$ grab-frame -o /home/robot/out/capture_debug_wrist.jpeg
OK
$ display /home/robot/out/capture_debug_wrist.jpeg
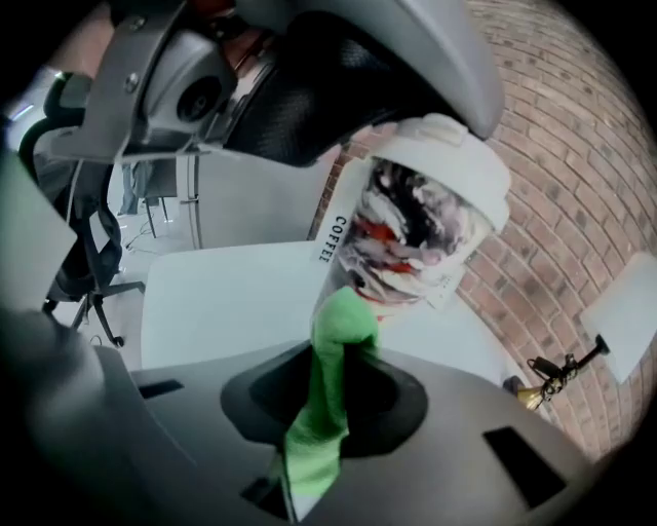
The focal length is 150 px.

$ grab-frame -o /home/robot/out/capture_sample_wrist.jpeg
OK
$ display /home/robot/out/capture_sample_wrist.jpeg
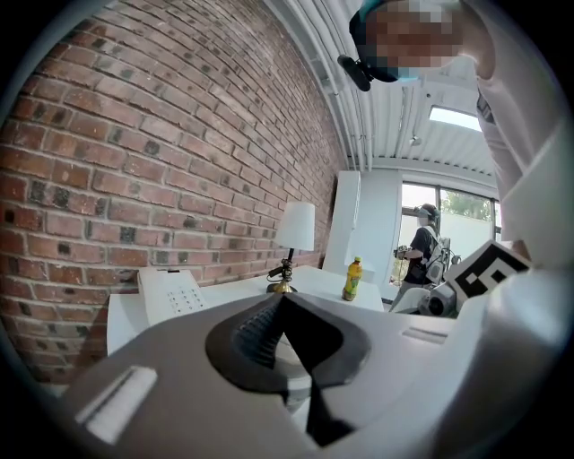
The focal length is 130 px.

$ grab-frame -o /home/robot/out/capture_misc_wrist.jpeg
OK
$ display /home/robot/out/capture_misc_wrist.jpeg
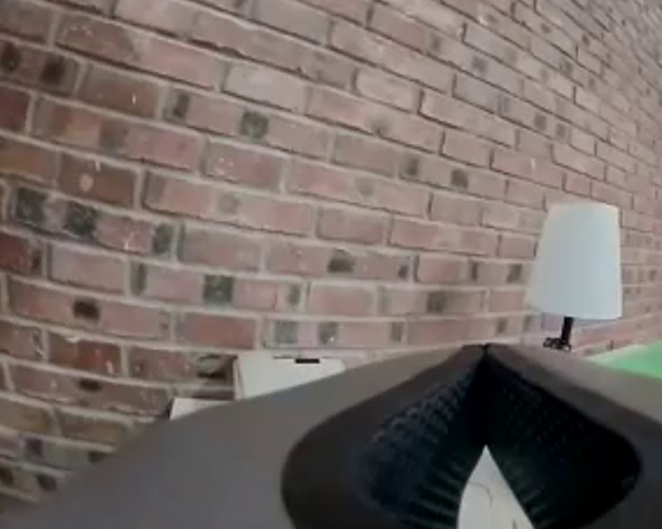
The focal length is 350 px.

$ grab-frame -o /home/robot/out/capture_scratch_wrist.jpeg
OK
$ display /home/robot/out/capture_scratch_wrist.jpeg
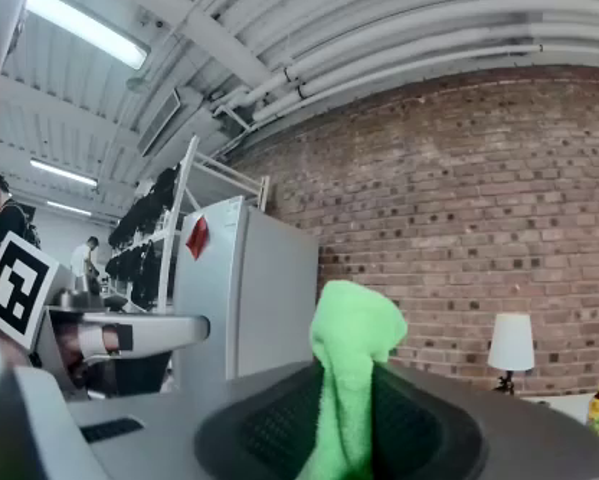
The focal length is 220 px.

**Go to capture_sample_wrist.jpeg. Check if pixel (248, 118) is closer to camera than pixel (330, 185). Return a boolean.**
true

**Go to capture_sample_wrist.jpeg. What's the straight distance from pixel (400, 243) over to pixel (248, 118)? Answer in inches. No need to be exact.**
132 inches

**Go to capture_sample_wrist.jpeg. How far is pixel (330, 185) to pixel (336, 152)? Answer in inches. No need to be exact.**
24 inches

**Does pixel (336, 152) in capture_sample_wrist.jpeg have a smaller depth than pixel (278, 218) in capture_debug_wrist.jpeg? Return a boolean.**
false

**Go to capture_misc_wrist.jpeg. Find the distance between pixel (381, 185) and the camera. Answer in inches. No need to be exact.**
23 inches

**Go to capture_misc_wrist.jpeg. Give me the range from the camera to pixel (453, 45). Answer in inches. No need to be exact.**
22 inches

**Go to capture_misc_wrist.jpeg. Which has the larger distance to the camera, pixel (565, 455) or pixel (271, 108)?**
pixel (271, 108)

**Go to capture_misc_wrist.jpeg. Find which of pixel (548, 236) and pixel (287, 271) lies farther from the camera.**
pixel (287, 271)

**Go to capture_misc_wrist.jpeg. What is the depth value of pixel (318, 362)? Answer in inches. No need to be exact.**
23 inches

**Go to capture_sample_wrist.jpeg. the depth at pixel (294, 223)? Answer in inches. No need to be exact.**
19 inches

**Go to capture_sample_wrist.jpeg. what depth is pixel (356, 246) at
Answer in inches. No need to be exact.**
105 inches

